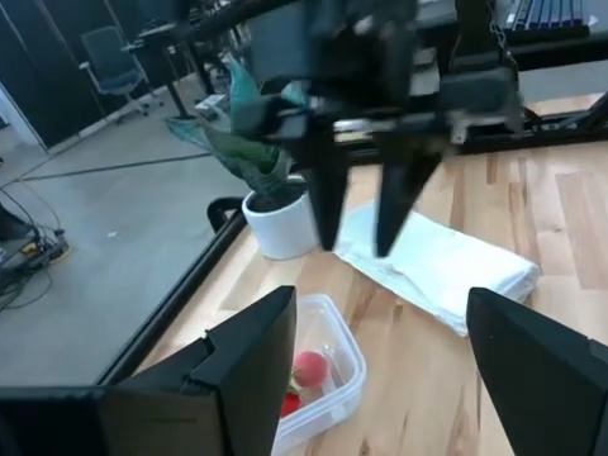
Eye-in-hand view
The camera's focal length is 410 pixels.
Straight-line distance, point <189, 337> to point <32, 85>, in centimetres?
approximately 531.9 cm

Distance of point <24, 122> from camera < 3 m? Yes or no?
no

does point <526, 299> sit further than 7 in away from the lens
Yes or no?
yes

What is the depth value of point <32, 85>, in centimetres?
approximately 470.7 cm

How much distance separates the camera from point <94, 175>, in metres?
approximately 4.129 m

